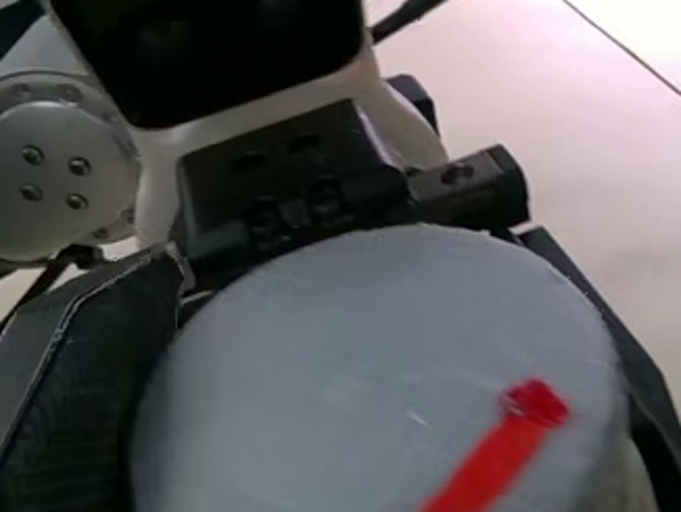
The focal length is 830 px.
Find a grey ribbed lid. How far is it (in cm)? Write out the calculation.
Pixel: (326, 393)
Opposite edges: (131, 457), (622, 390)
Size in pixels = sqrt((622 - 131)**2 + (457 - 390)**2) = 496 px
True size ~ 4.8 cm
Depth = focal length * true size / size in pixels = 830 * 4.8 / 496 = 8.0 cm
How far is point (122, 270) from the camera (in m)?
0.086
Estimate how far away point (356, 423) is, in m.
0.081
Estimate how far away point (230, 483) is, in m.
0.080
